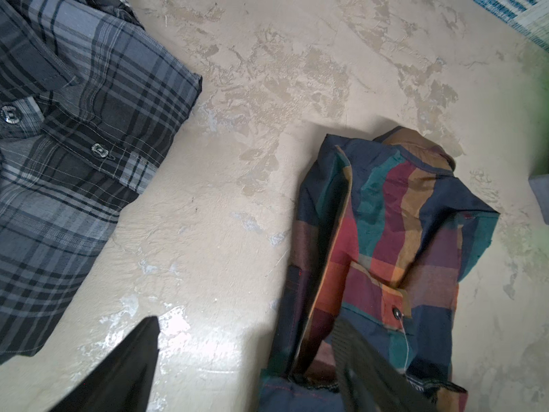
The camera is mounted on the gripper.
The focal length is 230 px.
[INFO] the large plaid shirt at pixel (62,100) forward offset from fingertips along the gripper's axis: 140mm
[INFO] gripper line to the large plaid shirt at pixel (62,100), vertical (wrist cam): 71mm up
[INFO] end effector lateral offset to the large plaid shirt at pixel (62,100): 144mm to the left
